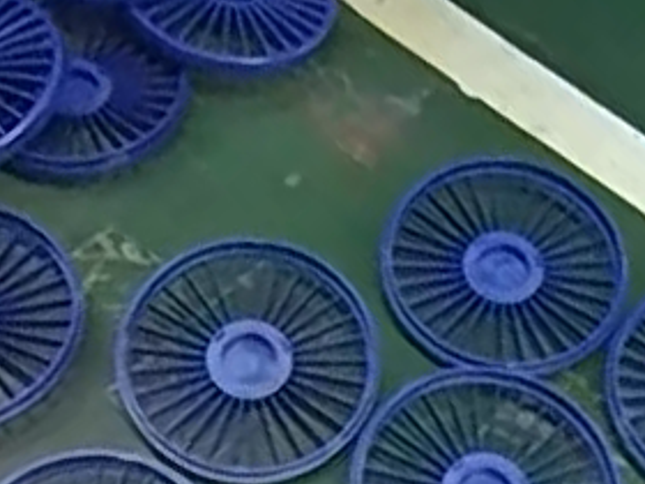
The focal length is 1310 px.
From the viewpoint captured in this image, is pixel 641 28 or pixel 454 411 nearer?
pixel 454 411

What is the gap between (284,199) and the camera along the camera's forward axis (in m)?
0.503

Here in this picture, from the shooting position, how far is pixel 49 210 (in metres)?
0.490

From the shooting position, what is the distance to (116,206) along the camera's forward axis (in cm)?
49.3

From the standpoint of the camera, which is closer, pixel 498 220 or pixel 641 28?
pixel 498 220

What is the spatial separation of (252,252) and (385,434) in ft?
0.274

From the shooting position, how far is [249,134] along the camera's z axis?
515mm

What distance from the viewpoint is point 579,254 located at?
1.586 feet

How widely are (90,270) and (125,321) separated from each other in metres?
0.035

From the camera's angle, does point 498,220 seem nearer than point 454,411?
No

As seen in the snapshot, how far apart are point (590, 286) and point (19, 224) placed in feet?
0.684

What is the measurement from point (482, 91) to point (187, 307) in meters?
0.161

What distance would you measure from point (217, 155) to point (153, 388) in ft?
0.346

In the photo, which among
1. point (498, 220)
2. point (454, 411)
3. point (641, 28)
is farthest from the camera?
point (641, 28)

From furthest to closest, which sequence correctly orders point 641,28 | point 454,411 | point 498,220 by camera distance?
1. point 641,28
2. point 498,220
3. point 454,411

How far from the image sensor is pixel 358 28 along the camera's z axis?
552 millimetres

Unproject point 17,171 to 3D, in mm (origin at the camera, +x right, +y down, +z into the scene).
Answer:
(-113, -26, 487)

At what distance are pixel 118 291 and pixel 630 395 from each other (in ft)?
0.611

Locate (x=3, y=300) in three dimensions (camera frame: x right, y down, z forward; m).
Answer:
(-0.111, 0.021, 0.455)

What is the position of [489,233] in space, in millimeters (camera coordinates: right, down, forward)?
(62, -3, 486)

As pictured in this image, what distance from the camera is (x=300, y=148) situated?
0.515m

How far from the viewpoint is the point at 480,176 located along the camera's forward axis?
499 mm

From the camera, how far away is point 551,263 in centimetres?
48.1
